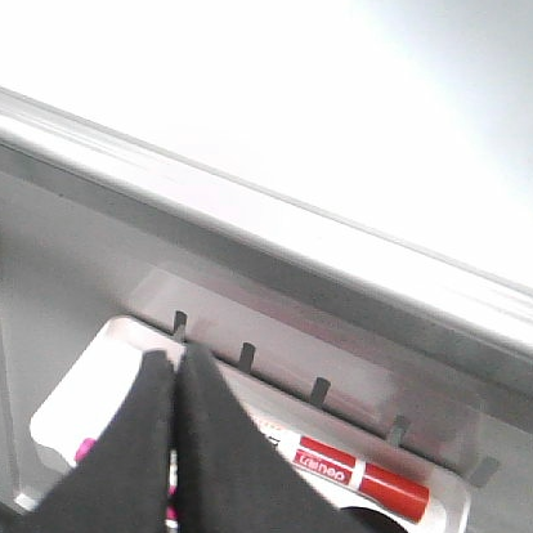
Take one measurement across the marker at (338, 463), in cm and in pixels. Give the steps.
Actual size: about 1.6 cm
Edge pixels: (330, 481), (344, 452)
Size in the image = sqrt((344 - 330)^2 + (481 - 452)^2) = 32 px
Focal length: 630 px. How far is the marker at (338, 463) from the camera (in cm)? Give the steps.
Distance from the camera = focal length * actual size / size in the image = 630 * 1.6 / 32 = 31.5 cm
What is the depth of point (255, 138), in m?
0.22
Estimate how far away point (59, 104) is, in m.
0.24
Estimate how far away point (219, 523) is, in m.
0.06
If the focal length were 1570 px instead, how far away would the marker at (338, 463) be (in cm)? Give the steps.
Distance from the camera = focal length * actual size / size in the image = 1570 * 1.6 / 32 = 78.5 cm
